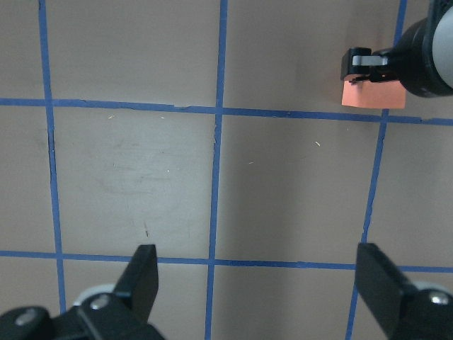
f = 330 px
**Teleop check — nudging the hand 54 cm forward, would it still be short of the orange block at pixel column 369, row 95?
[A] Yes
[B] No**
B

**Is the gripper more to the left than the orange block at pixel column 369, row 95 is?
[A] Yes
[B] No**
A

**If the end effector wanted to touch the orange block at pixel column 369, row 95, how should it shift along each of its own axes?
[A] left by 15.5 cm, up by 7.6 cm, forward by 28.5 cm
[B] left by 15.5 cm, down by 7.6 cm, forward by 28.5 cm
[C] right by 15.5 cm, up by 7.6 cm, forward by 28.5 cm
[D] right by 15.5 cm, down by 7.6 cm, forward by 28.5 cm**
C

